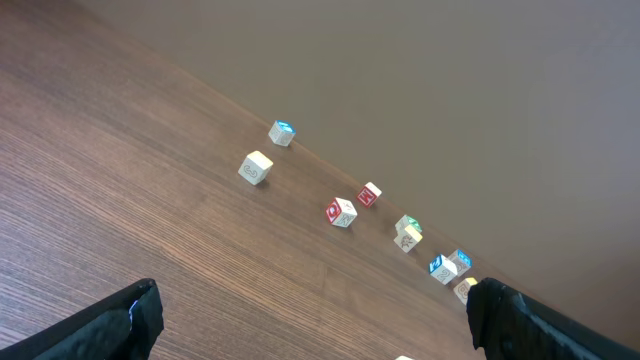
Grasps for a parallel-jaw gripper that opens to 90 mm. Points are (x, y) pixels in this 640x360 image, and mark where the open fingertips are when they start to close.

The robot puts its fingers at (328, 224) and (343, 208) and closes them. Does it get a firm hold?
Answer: Yes

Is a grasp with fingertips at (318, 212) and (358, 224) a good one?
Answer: Yes

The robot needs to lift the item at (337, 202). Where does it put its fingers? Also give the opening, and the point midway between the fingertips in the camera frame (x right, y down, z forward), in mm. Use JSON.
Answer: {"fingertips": [[319, 209], [356, 225]], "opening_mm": 66, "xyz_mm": [24, 54, 477]}

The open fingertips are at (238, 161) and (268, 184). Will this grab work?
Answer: Yes

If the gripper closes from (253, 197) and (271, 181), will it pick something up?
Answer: No

